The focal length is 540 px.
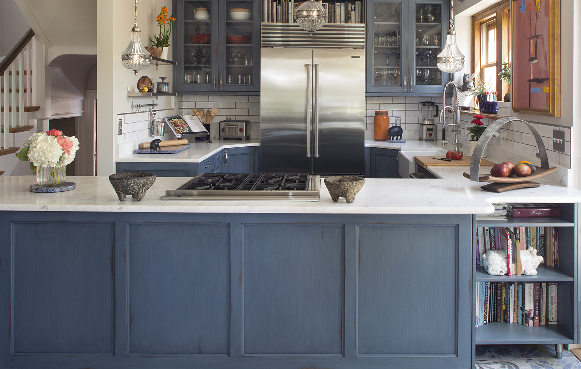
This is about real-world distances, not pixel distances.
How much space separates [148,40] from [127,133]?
900 millimetres

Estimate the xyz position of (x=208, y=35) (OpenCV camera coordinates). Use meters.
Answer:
(-0.85, -1.53, 5.48)

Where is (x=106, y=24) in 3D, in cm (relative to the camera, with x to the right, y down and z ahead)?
(-141, -122, 403)

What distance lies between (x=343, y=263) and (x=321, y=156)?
3.12m

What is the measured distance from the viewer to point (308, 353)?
247 cm

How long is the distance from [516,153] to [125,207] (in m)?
2.76

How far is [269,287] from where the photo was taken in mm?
2442

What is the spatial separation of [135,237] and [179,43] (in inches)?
138

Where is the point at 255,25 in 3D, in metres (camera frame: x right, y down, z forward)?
(-0.37, -1.64, 5.49)

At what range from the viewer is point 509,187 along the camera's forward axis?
271cm

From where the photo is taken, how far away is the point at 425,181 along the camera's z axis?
9.75ft

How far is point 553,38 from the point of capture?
10.1ft

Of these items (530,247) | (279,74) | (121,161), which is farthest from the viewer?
(279,74)

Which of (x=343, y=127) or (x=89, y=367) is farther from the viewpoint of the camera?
(x=343, y=127)

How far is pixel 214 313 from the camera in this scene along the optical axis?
8.00ft

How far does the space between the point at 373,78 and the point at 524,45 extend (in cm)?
216

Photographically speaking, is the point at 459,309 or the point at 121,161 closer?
the point at 459,309

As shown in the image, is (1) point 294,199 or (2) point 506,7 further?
(2) point 506,7

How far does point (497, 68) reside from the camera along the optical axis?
4615 millimetres

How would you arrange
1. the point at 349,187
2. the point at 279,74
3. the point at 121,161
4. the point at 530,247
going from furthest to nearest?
the point at 279,74 → the point at 121,161 → the point at 530,247 → the point at 349,187

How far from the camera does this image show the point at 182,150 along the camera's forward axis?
4.75 meters

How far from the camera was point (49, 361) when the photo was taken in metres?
2.46

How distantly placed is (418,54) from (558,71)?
2567 mm
